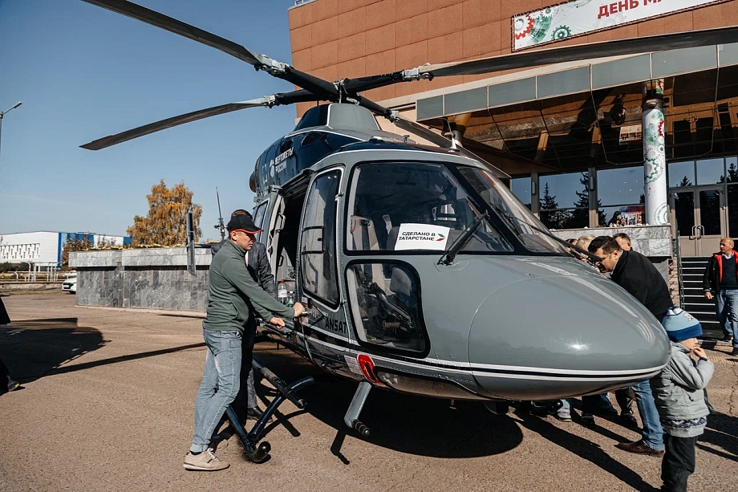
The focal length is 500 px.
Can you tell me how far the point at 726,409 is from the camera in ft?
17.0

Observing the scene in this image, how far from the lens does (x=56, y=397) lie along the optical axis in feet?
19.0

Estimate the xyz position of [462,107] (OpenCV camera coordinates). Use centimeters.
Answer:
(292, -431, 1546)

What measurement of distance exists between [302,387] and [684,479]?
2.80 m

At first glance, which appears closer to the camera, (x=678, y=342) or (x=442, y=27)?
(x=678, y=342)

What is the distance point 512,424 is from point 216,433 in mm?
2762

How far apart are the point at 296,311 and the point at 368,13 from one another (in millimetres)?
19629

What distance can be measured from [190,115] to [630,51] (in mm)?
5128

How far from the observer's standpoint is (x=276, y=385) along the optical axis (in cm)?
447

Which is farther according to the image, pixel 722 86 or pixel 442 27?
pixel 442 27

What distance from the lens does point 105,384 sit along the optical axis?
6438 millimetres

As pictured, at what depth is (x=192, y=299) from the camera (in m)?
15.8

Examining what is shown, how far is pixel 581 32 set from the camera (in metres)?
15.7

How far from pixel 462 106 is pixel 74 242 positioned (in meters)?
59.4

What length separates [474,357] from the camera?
289 centimetres

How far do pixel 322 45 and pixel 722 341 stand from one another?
19079 mm

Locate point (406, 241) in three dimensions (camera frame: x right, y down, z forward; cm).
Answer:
(27, -3, 353)

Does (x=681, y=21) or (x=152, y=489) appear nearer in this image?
(x=152, y=489)

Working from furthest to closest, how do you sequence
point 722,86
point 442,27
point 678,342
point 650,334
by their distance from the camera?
point 442,27, point 722,86, point 678,342, point 650,334

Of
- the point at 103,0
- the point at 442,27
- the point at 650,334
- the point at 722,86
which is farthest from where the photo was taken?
the point at 442,27

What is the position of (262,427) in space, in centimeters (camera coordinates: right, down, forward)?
(-88, 151, 412)

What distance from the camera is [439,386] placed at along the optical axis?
3.13m

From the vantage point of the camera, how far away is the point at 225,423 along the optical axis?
4.90 m
